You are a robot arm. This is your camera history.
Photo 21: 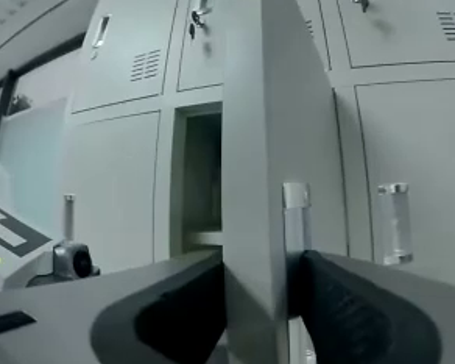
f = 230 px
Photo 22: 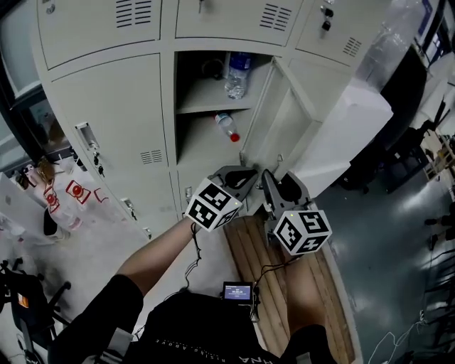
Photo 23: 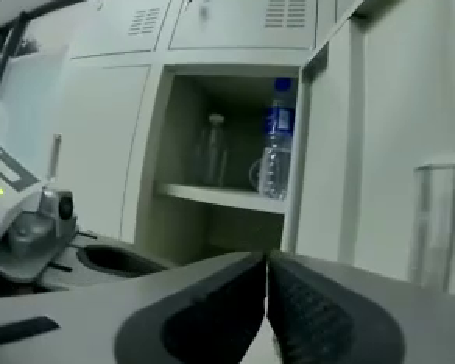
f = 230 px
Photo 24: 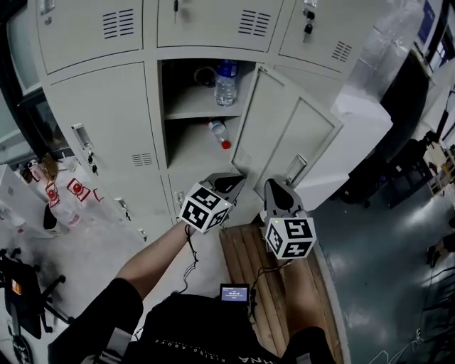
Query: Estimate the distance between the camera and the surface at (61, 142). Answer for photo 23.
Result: 473 millimeters
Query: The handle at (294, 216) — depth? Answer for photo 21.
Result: 102 millimeters
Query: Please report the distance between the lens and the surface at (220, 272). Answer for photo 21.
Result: 101 millimeters
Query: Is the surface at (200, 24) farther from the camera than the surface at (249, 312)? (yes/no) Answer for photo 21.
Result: Yes
